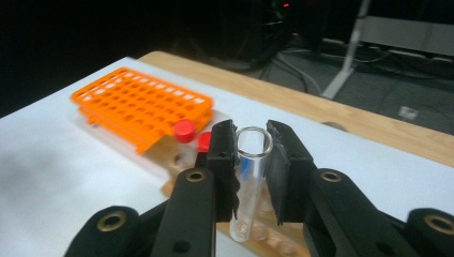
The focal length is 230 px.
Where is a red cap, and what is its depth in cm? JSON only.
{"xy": [184, 125], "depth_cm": 20.4}
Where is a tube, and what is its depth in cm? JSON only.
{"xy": [254, 141], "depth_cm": 8.2}
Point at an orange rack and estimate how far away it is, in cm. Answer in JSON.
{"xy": [133, 103], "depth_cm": 38.4}
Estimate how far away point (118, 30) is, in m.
1.284
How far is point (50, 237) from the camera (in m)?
0.275
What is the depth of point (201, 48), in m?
1.673
